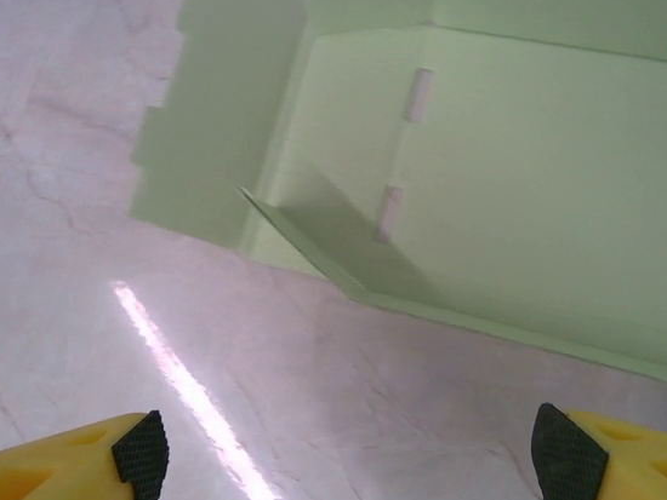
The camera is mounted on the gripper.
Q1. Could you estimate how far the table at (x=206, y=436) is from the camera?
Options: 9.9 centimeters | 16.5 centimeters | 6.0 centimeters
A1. 16.5 centimeters

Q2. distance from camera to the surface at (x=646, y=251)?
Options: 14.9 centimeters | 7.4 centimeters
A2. 14.9 centimeters

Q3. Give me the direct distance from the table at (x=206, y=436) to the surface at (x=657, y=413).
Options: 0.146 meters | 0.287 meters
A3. 0.146 meters

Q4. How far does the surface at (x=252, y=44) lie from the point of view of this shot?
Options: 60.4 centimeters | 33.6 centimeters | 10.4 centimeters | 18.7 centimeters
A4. 18.7 centimeters

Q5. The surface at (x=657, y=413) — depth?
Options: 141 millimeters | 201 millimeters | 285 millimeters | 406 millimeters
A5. 141 millimeters

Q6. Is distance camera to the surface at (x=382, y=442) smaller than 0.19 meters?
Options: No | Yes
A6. Yes

